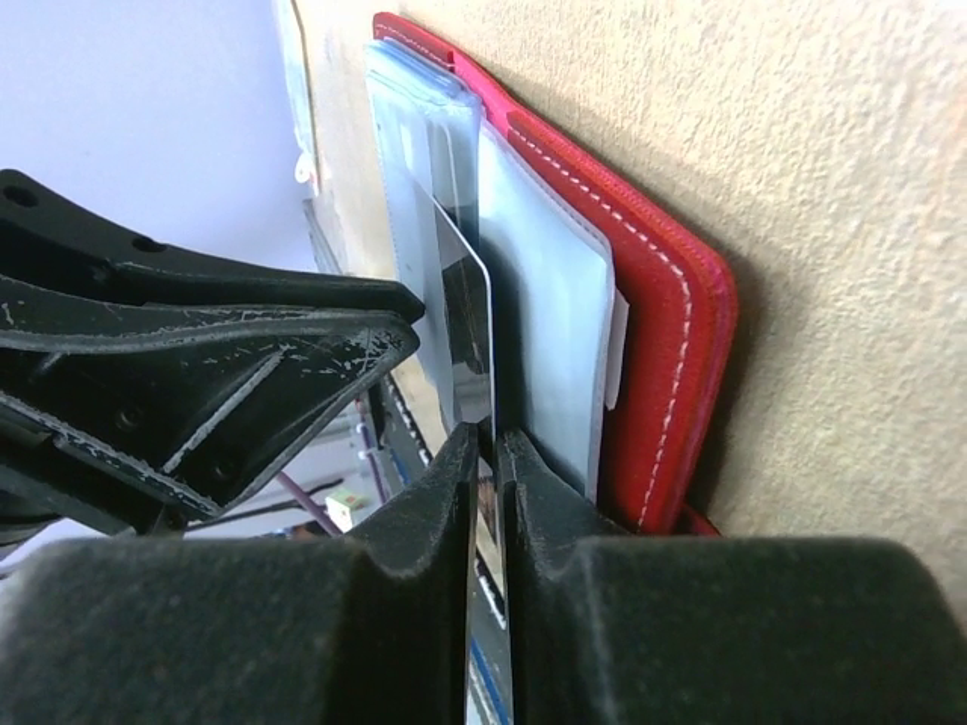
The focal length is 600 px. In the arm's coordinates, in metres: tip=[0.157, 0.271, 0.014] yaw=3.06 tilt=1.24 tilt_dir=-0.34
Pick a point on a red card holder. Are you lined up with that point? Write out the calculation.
Red card holder: at (676, 286)
Where the gripper would land if lowered vertically: (488, 433)
Error right in the image ≈ 0.055 m
Error up in the image ≈ 0.070 m
Image right, in the arm's axes = (cos(yaw), sin(yaw)) = (cos(3.06), sin(3.06)) = (-0.997, 0.082)
Image up, in the arm's axes = (-sin(yaw), cos(yaw)) = (-0.082, -0.997)
Move = error right * image right + error up * image up = 0.055 * (-0.997, 0.082) + 0.070 * (-0.082, -0.997) = (-0.061, -0.065) m
Goal = tip + move = (0.157, 0.271) + (-0.061, -0.065) = (0.096, 0.206) m
Distance to move = sqrt((-0.061)^2 + (-0.065)^2) = 0.089 m
Lined up (within 0.02 m)? 0.089 >= 0.02, so no
